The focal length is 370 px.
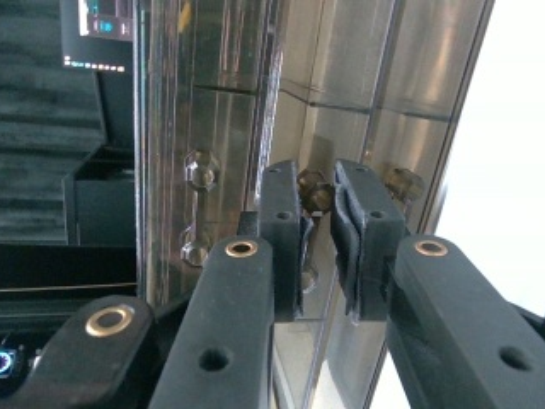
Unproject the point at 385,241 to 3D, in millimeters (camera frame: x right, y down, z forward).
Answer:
(26, 8, 84)

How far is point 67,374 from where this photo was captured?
5.4 cm

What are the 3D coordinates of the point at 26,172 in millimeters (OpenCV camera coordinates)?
(-1110, -142, 1707)

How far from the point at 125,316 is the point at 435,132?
0.10 m

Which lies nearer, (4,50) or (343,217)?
(343,217)

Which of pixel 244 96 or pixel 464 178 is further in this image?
pixel 464 178

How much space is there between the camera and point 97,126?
5.531 feet

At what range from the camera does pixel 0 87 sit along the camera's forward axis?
1.58 meters

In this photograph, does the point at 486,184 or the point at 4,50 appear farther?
the point at 4,50

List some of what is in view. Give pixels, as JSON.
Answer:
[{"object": "small faceted drawer knob", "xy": [317, 193]}]

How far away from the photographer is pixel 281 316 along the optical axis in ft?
0.29

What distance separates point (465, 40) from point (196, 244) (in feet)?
0.32

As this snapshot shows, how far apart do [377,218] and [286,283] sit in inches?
1.01

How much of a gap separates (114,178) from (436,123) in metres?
1.35

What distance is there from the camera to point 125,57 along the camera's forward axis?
1.36 m

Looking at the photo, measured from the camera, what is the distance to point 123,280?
4.035 feet

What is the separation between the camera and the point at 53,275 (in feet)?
3.76

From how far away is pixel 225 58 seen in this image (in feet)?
0.35
